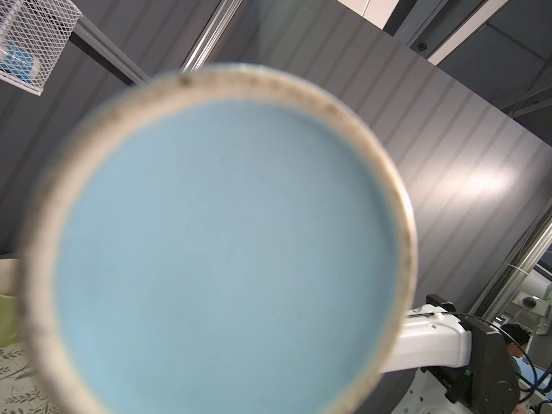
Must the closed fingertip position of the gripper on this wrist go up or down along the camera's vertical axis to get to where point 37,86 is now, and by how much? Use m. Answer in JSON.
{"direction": "up", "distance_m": 0.185}

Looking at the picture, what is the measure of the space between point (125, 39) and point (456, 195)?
867 mm

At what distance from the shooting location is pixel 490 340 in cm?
29.6

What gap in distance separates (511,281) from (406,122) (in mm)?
471

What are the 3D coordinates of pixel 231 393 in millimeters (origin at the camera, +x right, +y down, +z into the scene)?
(-12, 47, 62)

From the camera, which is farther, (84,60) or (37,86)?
(84,60)

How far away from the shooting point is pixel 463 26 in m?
1.619

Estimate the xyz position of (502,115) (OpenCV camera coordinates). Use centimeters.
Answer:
(60.1, -22.9, 65.1)

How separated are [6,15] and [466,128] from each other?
0.892 meters

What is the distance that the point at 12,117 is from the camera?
0.355m

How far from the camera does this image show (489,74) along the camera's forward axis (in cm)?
231.9

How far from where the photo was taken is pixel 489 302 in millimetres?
644

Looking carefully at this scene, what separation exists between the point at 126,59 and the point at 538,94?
3.056 meters

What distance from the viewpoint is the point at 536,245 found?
635 millimetres

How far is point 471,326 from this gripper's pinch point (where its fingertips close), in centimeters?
34.2

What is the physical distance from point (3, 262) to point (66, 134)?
0.248 meters

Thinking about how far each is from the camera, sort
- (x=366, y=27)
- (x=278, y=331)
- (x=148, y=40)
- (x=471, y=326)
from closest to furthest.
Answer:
(x=278, y=331), (x=471, y=326), (x=148, y=40), (x=366, y=27)

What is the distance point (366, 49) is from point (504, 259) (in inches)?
25.73

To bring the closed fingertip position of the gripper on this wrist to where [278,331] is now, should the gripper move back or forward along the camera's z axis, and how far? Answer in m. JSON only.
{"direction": "back", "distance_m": 0.029}

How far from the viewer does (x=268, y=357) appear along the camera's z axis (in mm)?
66

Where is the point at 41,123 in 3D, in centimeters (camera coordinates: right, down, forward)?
(-42.7, -14.2, 39.7)

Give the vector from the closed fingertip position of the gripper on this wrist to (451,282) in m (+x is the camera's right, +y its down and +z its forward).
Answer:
(0.484, 0.145, 0.571)

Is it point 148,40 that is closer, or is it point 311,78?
point 148,40

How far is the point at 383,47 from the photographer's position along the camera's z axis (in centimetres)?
64.9

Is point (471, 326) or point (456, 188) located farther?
point (456, 188)

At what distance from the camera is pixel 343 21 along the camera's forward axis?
2.128 ft

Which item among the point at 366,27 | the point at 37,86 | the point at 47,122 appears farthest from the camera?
the point at 366,27
